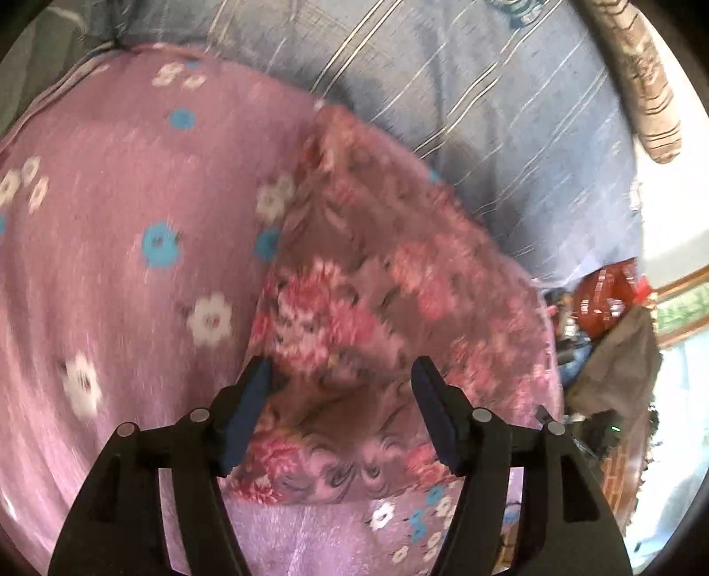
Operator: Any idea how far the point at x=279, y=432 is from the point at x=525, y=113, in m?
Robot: About 0.40 m apart.
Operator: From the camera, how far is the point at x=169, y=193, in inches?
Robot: The camera is 5 in from the point at x=169, y=193.
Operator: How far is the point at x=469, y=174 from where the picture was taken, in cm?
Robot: The depth is 30 cm.
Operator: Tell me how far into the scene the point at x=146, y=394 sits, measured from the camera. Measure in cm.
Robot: Looks like 9 cm.
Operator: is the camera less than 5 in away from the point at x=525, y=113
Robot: nope
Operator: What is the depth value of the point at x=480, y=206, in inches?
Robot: It's 13 in away.
